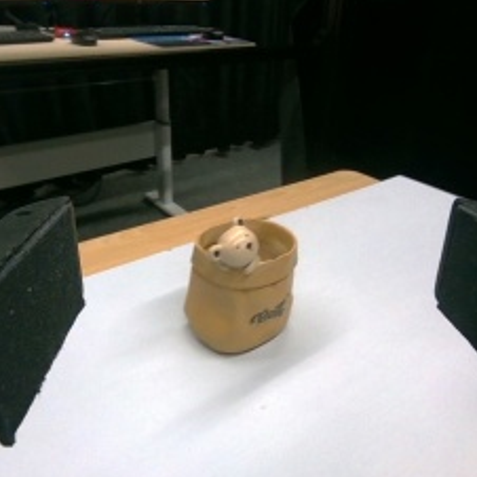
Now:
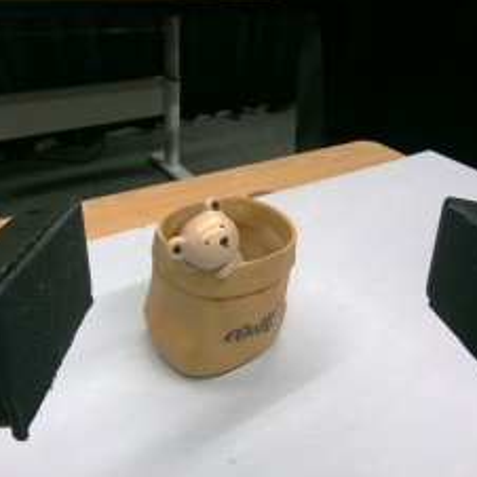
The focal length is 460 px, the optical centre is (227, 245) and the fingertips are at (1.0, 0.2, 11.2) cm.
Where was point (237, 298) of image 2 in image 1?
[258, 289]
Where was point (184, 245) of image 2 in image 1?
[221, 250]
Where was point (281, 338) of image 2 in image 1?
[291, 324]
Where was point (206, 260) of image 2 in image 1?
[236, 260]
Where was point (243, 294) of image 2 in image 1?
[262, 285]
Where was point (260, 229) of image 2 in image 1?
[269, 241]
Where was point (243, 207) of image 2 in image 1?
[255, 226]
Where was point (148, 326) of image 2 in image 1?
[188, 320]
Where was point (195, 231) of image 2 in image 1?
[228, 240]
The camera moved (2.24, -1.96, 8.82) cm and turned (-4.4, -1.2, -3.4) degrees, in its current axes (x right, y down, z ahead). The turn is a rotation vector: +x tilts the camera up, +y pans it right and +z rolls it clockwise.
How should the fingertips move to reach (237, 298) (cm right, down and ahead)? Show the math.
Same point in image 1: (258, 289)
Lens distortion: small
With the camera's turn undone = (258, 289) rotated by (4.4, 1.2, 3.4) degrees = (266, 256)
Parallax in y = 256 − 298 = -42 px
Pixels from centre = 256 − 245 = 11 px
Depth = (focal length × move down − pixels from centre × move ahead) / parallax = (460 × (-1.96) − 11 × 8.82) / (-42) = (-901.6 − 97.02) / (-42) = -998.62 / (-42) = 23.8 cm
Right of the camera = (x − centre x) × depth / focal length = (237 − 227) × 23.8 / 460 = 0.5 cm
Down from the camera = (y − centre y) × depth / focal length = (298 − 245) × 23.8 / 460 = 2.7 cm
From the fingertips = (right, down, depth) − fingertips = (0.5, 2.7, 23.8) − (1.0, 0.2, 11.2) = (-0.5, 2.5, 12.6) cm
Between the fingers? no
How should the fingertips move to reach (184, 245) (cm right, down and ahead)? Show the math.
Same point in image 1: (221, 250)
Lens distortion: small
With the camera's turn undone = (221, 250) rotated by (4.4, 1.2, 3.4) degrees = (231, 215)
Parallax in x = 231 − 184 = 47 px
Pixels from centre = 231 − 227 = 4 px
Depth = (focal length × move right − pixels from centre × move ahead) / parallax = (460 × 2.24 − 4 × 8.82) / 47 = (1030.4 − 35.28) / 47 = 995.12 / 47 = 21.2 cm
Right of the camera = (x − centre x) × depth / focal length = (184 − 227) × 21.2 / 460 = -2.0 cm
Down from the camera = (y − centre y) × depth / focal length = (245 − 245) × 21.2 / 460 = 0.0 cm
From the fingertips = (right, down, depth) − fingertips = (-2.0, 0.0, 21.2) − (1.0, 0.2, 11.2) = (-3.0, -0.2, 10.0) cm
Between the fingers? no
